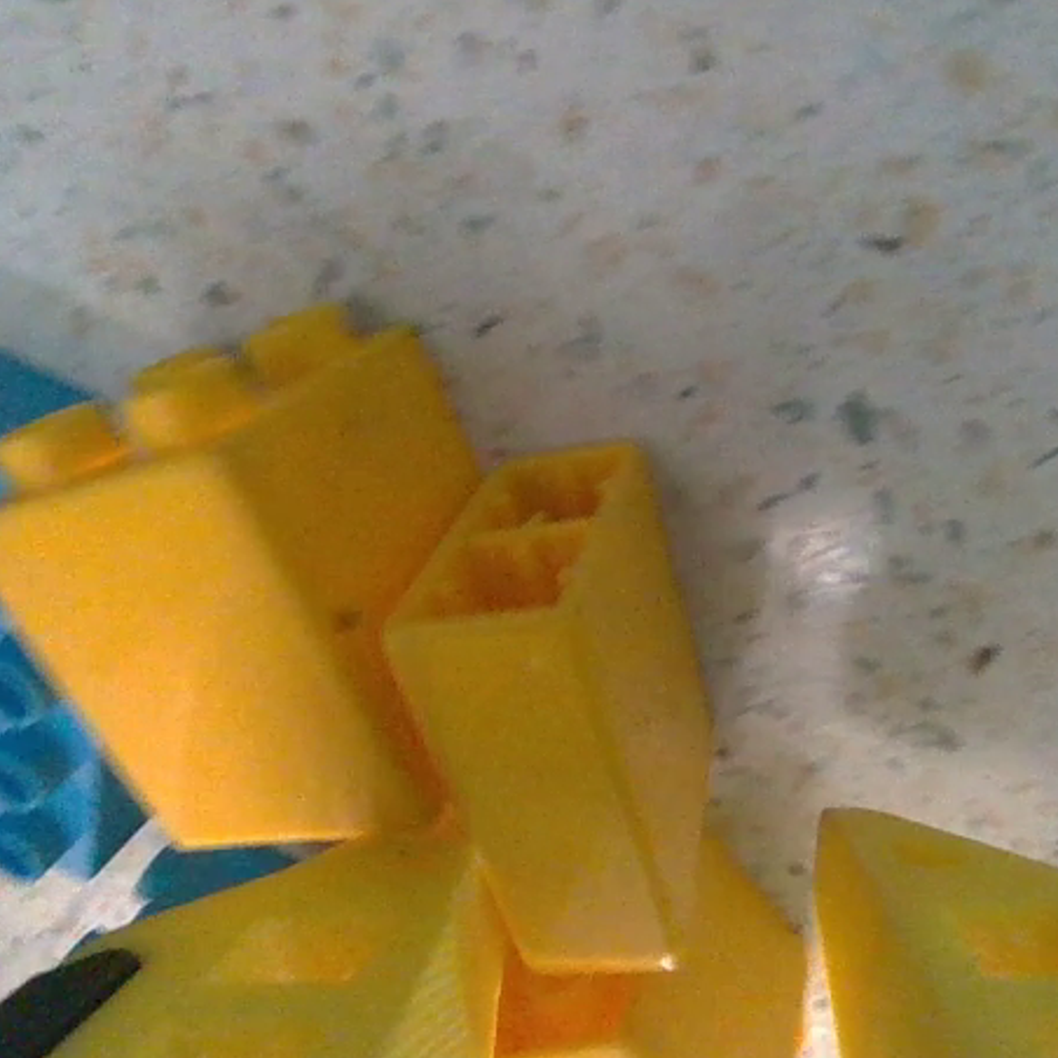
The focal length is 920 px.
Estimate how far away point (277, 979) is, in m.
0.071
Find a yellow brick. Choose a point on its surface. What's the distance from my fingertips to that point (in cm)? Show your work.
Where the fingertips would meet: at (660, 853), depth ≈ 9.3 cm
Yellow brick: at (541, 656), depth ≈ 7.0 cm
Forward = object depth - fingertip depth = 7.0 - 9.3 = -2.3 cm
Right of the fingertips ≈ -0.9 cm
Down from the fingertips ≈ -2.4 cm
Total distance = √(forward² + right² + down²) = √((-2.3)² + (-0.9)² + (-2.4)²) = 3.4 cm
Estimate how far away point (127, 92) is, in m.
0.088
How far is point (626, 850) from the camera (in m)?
0.078
